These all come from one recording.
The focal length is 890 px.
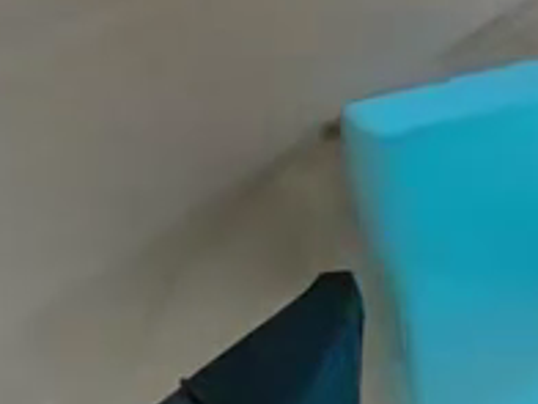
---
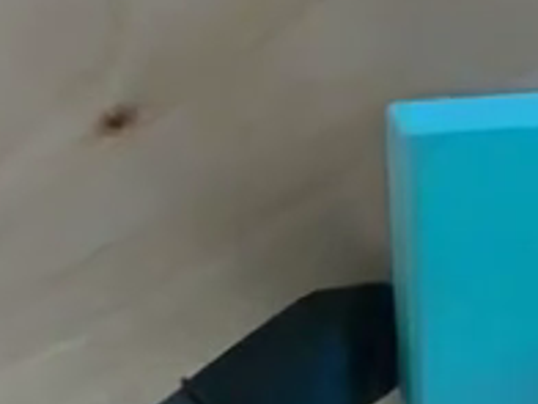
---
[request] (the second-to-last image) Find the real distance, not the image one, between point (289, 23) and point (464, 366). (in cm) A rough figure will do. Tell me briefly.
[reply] As the crow flies, point (289, 23) to point (464, 366) is 5 cm.
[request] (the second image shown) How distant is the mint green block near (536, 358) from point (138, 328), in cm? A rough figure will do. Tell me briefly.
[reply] Going straight from point (138, 328) to the mint green block near (536, 358) covers 5 cm.
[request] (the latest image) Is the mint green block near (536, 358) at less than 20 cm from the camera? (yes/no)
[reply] yes
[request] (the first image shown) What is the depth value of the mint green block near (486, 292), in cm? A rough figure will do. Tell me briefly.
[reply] The mint green block near (486, 292) is at a depth of 11 cm.
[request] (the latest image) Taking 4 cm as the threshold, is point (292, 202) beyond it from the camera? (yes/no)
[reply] yes
